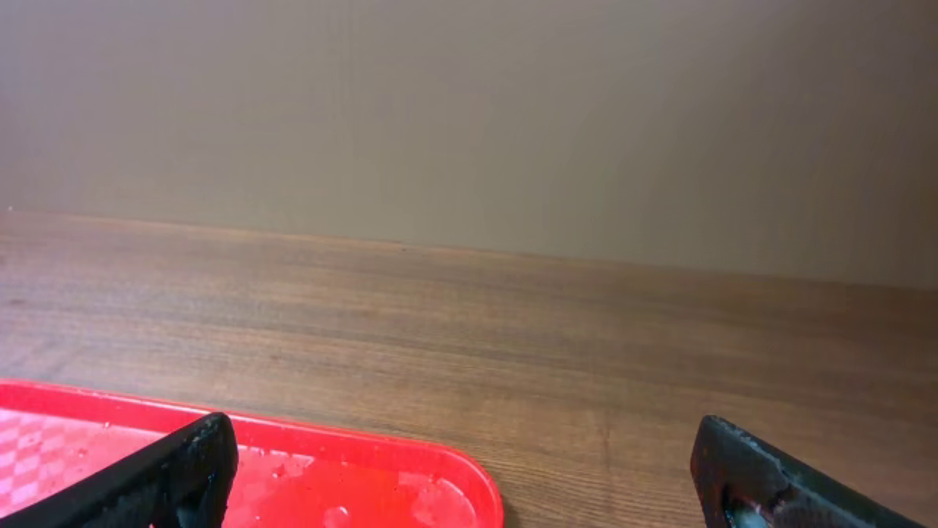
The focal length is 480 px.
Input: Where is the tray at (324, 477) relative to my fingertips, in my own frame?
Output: 3.5 inches left, 6.9 inches down, 5.6 inches forward
